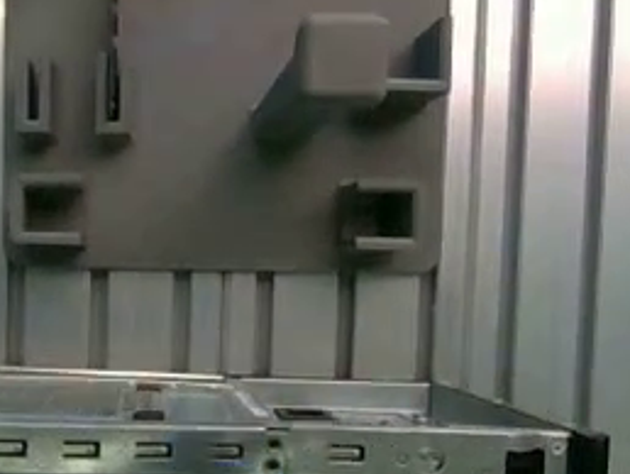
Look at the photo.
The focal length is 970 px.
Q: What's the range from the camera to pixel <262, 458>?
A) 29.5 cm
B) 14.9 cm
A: A
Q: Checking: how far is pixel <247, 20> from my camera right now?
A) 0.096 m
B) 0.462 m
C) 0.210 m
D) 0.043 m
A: B
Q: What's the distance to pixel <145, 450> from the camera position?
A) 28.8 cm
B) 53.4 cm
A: A
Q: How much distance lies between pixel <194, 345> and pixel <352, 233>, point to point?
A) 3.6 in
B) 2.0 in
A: A
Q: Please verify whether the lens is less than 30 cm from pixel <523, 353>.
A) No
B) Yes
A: A
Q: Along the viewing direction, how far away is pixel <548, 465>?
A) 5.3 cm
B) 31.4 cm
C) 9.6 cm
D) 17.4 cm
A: B
